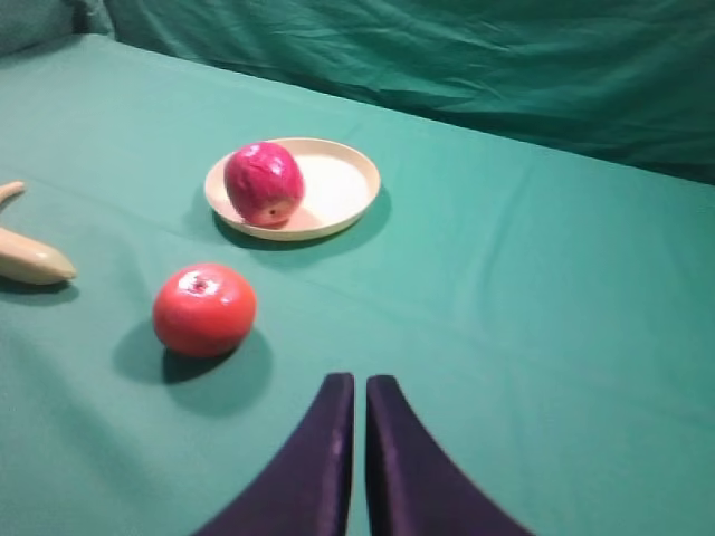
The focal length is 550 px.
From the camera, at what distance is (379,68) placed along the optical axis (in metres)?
0.771

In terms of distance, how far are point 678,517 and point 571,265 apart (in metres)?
0.237

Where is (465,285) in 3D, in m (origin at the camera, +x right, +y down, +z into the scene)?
(0.099, 0.024, 0.498)

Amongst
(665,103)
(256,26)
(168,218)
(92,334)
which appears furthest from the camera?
(256,26)

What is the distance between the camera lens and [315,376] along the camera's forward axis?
417 millimetres

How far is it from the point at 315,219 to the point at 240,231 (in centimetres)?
7.6

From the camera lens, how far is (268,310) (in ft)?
1.538

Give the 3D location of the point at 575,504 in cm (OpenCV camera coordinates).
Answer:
(13.7, 15.3, 34.7)

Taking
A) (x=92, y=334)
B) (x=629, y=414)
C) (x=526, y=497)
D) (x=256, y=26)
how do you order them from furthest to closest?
(x=256, y=26) → (x=92, y=334) → (x=629, y=414) → (x=526, y=497)

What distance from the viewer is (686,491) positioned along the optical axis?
1.162 ft

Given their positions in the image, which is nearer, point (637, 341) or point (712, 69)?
point (637, 341)

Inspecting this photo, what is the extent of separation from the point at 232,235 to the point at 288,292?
102 millimetres

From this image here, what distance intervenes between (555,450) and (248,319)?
23.5 centimetres

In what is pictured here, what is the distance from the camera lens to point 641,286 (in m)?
0.500

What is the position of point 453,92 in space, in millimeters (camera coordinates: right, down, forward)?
(130, -225, 743)

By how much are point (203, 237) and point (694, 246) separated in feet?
1.581

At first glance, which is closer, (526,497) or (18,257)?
(526,497)

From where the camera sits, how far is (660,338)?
1.486 ft

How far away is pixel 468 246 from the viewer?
0.541 metres

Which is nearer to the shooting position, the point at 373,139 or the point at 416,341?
the point at 416,341

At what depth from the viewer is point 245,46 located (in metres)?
0.843

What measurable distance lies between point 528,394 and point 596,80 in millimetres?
428

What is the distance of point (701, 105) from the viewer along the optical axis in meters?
0.626
